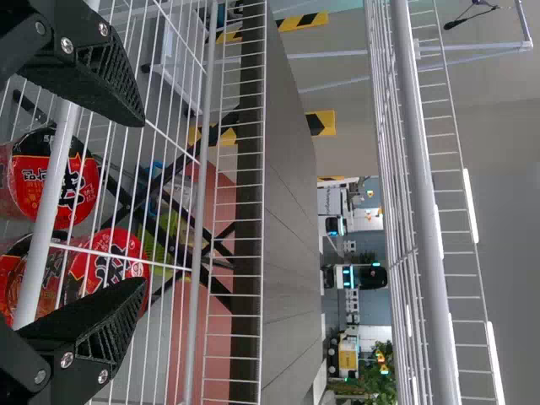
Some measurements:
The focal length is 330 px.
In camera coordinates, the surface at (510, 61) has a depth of 145.8 centimetres.
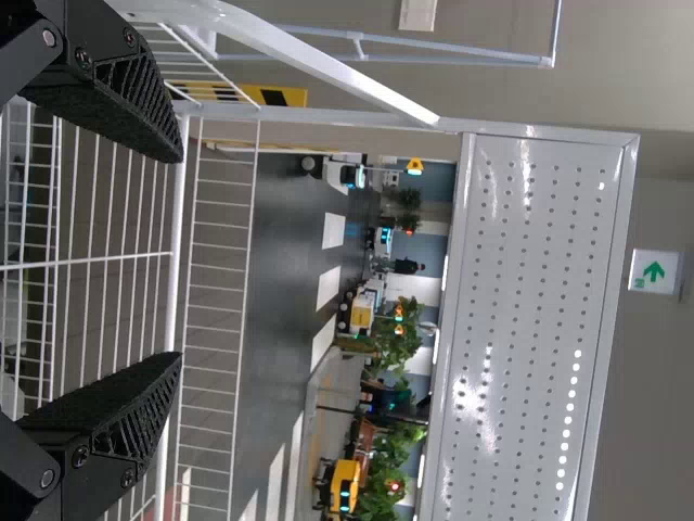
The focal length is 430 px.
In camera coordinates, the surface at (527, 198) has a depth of 48.3 centimetres.
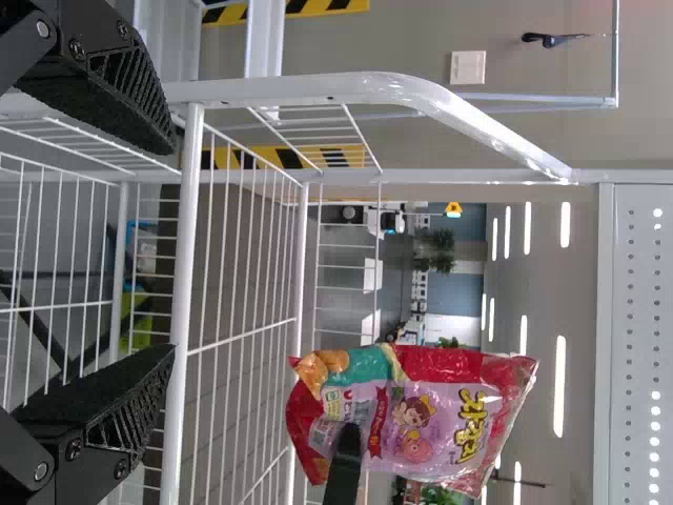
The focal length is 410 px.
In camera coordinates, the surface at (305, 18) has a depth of 165.0 centimetres.
